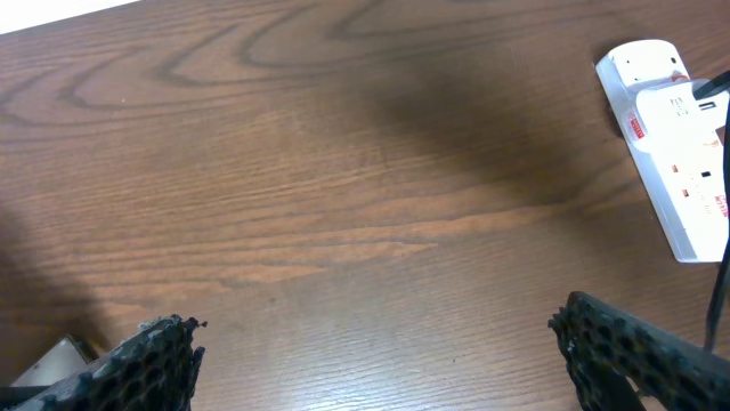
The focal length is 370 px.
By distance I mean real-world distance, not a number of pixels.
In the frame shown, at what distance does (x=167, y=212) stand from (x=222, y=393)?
0.181 meters

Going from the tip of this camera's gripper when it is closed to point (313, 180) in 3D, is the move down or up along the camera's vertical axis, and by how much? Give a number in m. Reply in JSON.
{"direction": "up", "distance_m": 0.057}

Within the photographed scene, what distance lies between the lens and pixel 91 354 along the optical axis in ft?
1.140

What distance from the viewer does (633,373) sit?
6.6cm

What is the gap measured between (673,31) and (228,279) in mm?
509

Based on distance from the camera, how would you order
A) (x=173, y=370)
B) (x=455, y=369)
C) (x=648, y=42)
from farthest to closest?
1. (x=648, y=42)
2. (x=455, y=369)
3. (x=173, y=370)

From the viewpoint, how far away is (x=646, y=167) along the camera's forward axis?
334 mm

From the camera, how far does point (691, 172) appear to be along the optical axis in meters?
0.316

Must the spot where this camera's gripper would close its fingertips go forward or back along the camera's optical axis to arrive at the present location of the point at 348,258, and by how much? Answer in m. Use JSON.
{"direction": "forward", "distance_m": 0.254}

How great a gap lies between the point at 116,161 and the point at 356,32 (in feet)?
0.951

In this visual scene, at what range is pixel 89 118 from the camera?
0.402 m

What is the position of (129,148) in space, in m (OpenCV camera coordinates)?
(-0.246, -0.058, 0.390)

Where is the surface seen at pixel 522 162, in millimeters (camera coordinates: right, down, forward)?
(155, -40, 356)

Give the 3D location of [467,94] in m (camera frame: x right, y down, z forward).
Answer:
(0.107, -0.111, 0.375)

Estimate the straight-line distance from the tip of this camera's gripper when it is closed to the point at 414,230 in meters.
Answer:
0.260

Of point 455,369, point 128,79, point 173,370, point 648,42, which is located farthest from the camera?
point 128,79

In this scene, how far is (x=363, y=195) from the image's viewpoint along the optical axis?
360 mm

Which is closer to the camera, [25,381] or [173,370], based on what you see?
[173,370]

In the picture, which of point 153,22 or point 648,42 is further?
point 153,22

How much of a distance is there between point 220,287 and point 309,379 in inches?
4.70

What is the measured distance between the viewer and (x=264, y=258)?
1.163 ft

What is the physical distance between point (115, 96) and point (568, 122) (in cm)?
47.8

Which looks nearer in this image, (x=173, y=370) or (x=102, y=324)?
(x=173, y=370)

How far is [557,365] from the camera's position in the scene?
0.085m

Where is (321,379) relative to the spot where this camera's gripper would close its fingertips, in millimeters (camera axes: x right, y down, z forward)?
(-36, 121, 233)

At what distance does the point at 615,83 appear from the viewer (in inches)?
13.57
